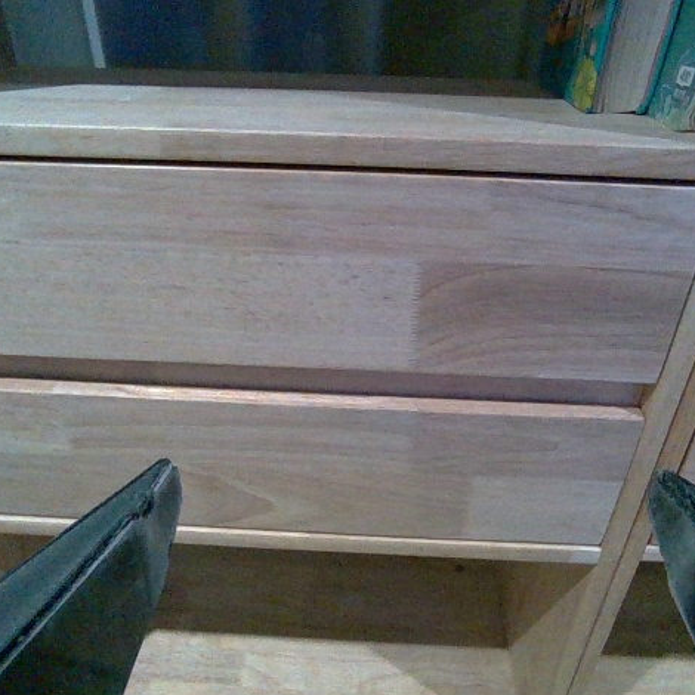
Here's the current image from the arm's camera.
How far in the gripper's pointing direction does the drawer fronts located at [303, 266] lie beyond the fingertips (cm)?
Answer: Approx. 26.5cm.
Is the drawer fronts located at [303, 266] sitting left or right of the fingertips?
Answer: Left.
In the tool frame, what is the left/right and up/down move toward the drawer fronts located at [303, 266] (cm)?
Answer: 4.3cm to the left; 6.0cm down.
